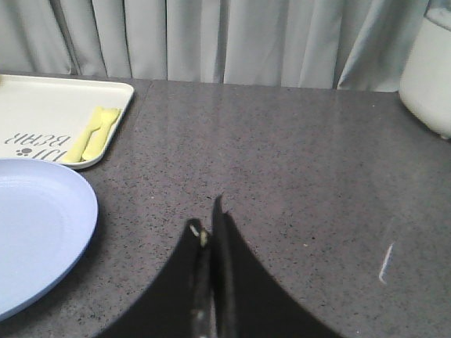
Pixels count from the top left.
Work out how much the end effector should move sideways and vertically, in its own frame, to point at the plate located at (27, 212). left: 198 mm, down: 152 mm
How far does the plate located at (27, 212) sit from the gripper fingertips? 370 mm
